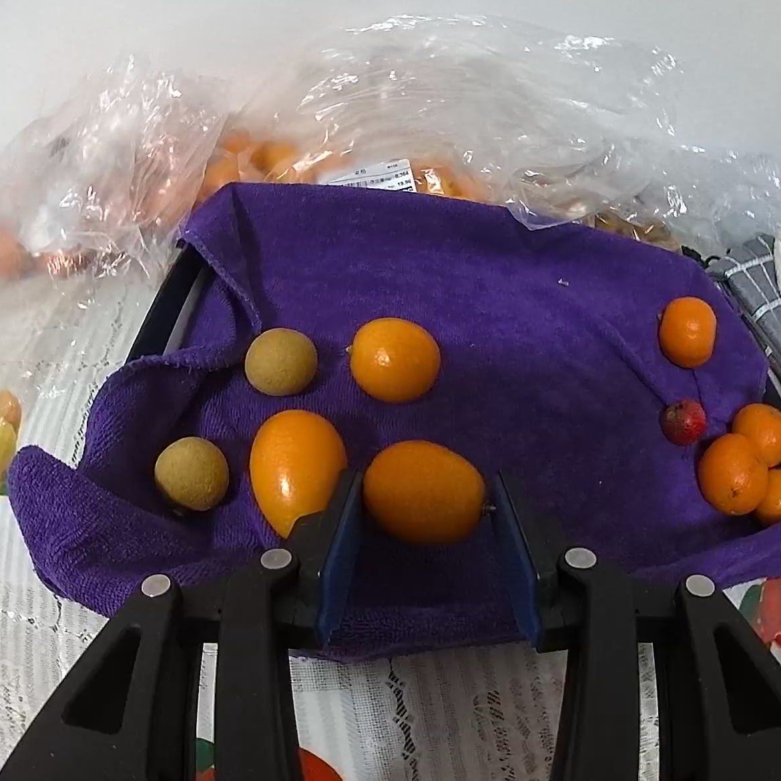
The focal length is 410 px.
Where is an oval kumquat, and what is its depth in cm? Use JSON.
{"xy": [424, 491], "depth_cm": 10.7}
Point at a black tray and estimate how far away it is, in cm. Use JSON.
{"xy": [166, 307], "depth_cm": 13.9}
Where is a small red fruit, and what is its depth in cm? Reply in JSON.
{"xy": [684, 422], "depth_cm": 17.1}
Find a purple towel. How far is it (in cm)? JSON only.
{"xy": [501, 287], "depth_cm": 22.8}
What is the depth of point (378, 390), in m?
0.151
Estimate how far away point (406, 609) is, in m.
0.092
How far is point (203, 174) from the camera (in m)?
0.173
